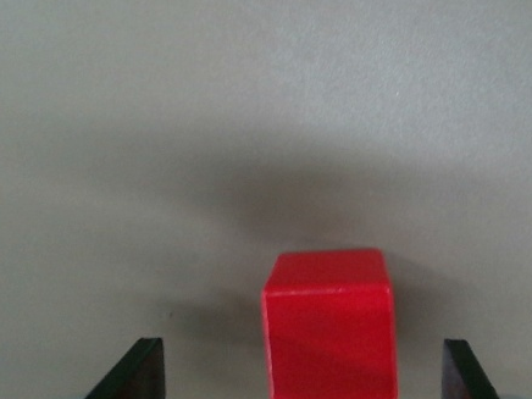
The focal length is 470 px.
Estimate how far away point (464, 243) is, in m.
0.223
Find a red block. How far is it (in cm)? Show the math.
Location: (328, 327)
Opposite edges: (265, 332), (393, 325)
Apparent size = sqrt((393 - 265)^2 + (332 - 325)^2) = 128 px
Physical size: about 4.8 cm
Distance = focal length * physical size / apparent size = 470 * 4.8 / 128 = 17.6 cm
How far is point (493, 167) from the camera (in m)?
0.219
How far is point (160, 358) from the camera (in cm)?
14.9
